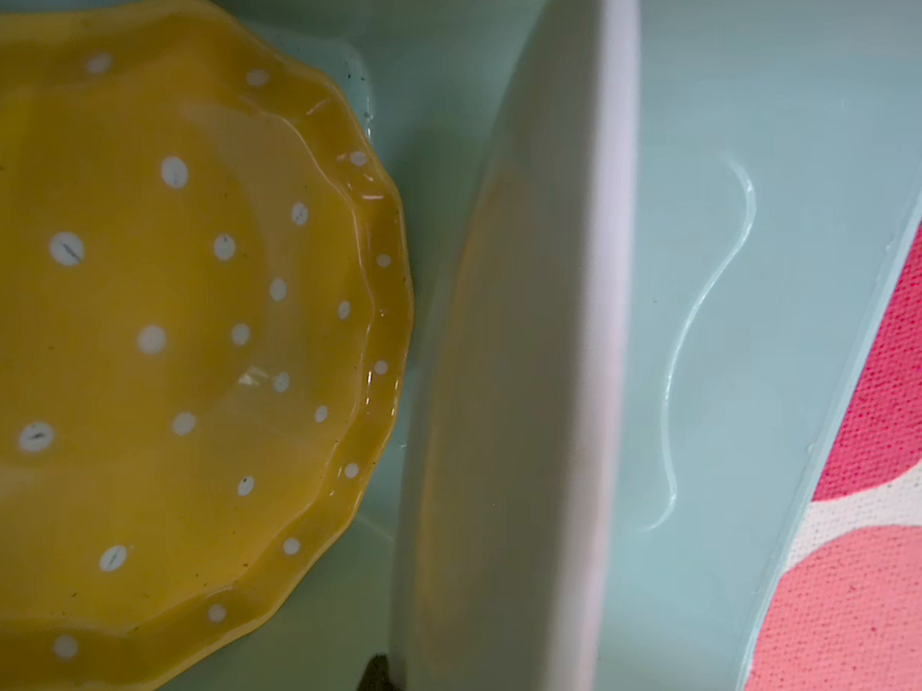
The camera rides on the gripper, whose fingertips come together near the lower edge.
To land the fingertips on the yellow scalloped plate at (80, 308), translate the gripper 8.9 cm left, 4.4 cm up and 7.0 cm forward.
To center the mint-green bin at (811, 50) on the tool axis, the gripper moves 10.5 cm right and 10.2 cm up.
